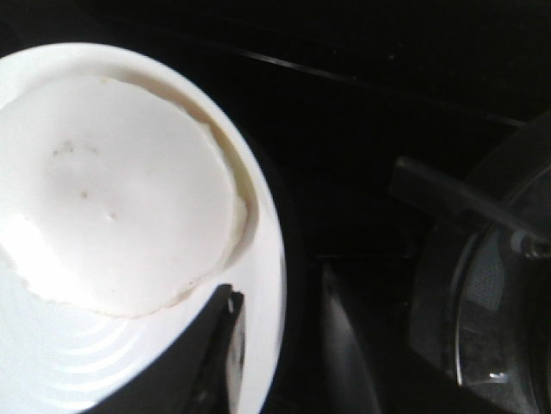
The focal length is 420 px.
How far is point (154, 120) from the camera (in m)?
0.159
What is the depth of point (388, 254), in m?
0.154
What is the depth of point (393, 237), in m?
0.155
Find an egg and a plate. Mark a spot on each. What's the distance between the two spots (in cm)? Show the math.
Egg: at (123, 211), depth ~ 16.5 cm
Plate: at (67, 355), depth ~ 17.7 cm
Difference across the image ~ 6.5 cm
Depth difference = 17.7 - 16.5 = 1.2 cm
Total distance = sqrt(difference across the image**2 + depth difference**2) = sqrt(6.5**2 + 1.2**2) = 6.6 cm
